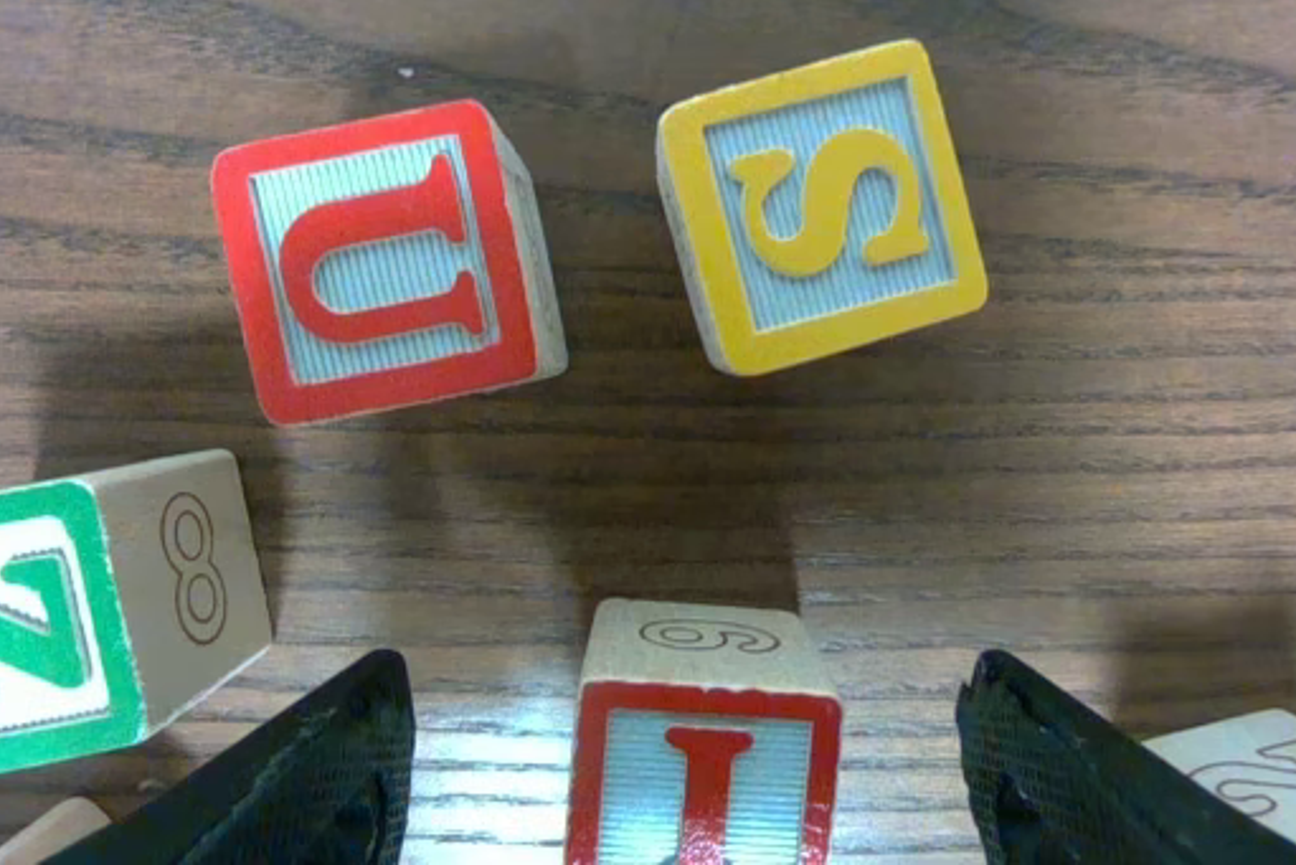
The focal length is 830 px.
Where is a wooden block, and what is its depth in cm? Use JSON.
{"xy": [711, 714], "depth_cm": 9.0}
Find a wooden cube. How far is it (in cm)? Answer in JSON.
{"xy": [1264, 759], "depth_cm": 11.1}
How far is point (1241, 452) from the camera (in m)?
0.121
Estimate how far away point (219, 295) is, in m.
0.115
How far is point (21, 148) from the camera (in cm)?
11.3
